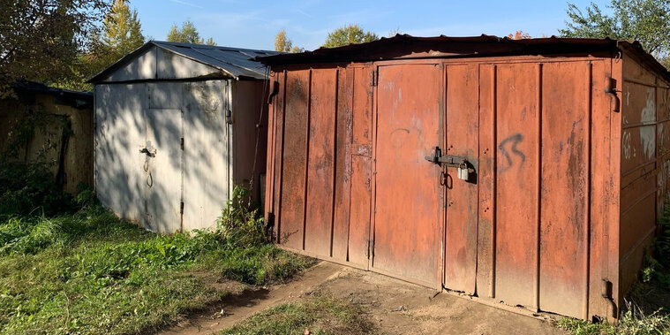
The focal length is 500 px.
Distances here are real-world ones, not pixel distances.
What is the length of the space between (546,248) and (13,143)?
10.4m

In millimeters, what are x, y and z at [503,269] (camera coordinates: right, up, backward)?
(1658, -998, -4905)

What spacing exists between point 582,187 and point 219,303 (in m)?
3.69

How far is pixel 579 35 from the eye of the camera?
1985cm

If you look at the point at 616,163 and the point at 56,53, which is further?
the point at 56,53

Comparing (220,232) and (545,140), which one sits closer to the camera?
(545,140)

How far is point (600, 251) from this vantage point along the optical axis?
4.36 metres

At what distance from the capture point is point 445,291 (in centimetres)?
530

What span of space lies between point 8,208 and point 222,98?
15.8 ft

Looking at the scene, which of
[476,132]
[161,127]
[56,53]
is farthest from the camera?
[56,53]

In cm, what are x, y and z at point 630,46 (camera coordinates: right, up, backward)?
(259, 106, -438)

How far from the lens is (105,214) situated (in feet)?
29.1

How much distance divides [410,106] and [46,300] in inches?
174

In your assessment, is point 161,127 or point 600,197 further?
point 161,127

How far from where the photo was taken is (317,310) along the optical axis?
4.90 meters

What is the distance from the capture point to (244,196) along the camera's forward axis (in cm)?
713

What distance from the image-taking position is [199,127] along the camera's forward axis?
294 inches

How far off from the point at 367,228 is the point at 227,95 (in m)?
2.79

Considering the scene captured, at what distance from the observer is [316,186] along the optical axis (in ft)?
21.2

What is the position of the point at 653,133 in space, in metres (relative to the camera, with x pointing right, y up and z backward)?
(3.80, 0.41, -5.97)

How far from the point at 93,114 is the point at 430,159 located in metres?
7.61

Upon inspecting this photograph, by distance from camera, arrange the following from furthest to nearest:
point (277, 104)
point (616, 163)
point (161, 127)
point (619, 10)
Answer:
point (619, 10) → point (161, 127) → point (277, 104) → point (616, 163)

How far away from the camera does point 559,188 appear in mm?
4579
